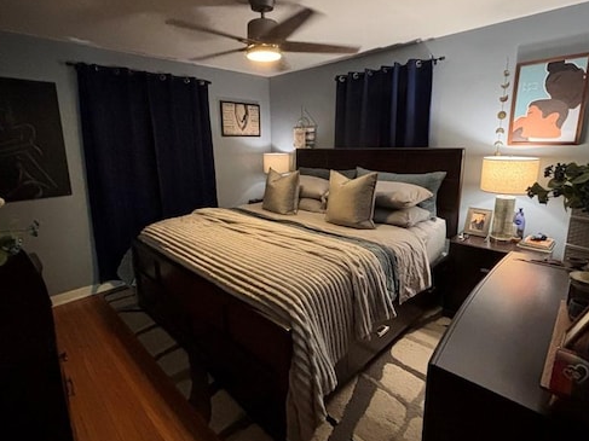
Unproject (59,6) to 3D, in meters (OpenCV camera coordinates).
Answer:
(-1.57, -1.44, 1.99)

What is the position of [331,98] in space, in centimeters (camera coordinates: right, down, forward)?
(44, -146, 363)

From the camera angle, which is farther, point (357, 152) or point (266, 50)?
point (357, 152)

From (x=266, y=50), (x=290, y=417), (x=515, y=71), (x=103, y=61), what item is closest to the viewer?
(x=290, y=417)

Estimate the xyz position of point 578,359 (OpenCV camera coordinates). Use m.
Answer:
(0.57, 0.28, 0.65)

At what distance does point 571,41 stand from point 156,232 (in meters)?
3.31

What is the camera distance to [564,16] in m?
2.14

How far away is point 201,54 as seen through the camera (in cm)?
311

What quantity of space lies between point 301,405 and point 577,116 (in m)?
2.62

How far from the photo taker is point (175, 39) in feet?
8.59

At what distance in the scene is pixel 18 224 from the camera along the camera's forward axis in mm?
2633

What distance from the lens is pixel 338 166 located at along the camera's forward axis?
3.54 metres

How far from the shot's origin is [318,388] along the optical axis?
4.59ft

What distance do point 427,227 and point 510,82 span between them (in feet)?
4.26

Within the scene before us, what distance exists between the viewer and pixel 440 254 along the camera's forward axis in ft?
8.58

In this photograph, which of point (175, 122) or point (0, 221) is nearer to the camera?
point (0, 221)

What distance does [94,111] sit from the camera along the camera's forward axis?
2845mm

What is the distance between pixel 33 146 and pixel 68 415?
2.63 metres

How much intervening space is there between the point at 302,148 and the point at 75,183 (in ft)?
8.16

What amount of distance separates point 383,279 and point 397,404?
2.18 feet

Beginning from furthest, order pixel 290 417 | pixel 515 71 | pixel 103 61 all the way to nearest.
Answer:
1. pixel 103 61
2. pixel 515 71
3. pixel 290 417

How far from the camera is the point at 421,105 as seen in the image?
2869mm

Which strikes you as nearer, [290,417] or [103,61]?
[290,417]
